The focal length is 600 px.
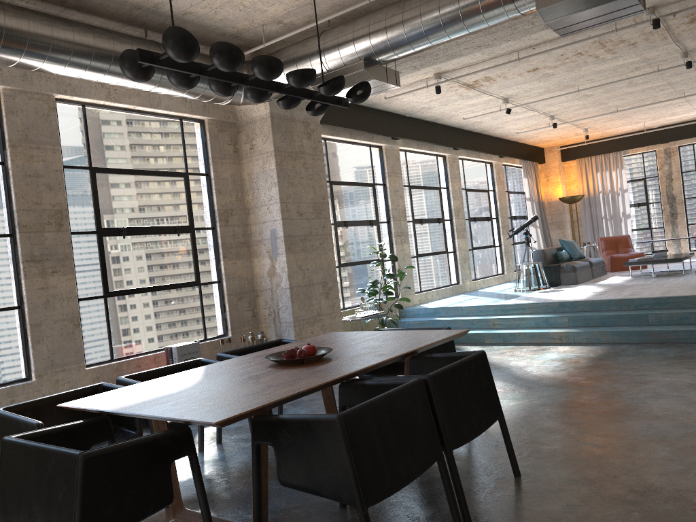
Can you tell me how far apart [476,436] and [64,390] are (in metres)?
3.87

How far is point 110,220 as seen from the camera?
5963mm

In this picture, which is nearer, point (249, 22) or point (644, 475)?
point (644, 475)

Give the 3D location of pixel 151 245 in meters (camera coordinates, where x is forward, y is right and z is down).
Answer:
(6.31, -2.06, -0.17)

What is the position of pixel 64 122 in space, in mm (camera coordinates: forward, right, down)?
(5676, -2666, -1309)

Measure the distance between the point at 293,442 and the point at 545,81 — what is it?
7.91 meters

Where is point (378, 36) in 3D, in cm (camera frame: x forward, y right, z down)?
(545, 27, -203)

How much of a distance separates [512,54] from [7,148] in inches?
224

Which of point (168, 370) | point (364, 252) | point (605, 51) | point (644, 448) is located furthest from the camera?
point (364, 252)

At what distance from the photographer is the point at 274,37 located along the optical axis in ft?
21.0

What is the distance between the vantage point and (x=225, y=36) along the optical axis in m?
6.24

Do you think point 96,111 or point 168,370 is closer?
point 168,370

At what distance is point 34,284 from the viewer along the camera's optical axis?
5250 millimetres

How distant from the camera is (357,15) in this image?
6.08m

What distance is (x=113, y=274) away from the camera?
5.94 m

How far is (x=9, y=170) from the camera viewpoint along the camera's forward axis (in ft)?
17.0

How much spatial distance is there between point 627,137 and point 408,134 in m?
7.42

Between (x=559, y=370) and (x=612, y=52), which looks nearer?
(x=559, y=370)

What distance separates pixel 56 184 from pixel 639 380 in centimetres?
553

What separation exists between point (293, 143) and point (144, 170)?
5.96 feet

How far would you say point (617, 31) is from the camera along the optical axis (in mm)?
6754

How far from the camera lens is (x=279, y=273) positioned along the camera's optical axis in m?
7.08

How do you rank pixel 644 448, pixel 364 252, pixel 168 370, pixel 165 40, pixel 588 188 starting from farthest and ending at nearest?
pixel 588 188 > pixel 364 252 > pixel 168 370 > pixel 644 448 > pixel 165 40
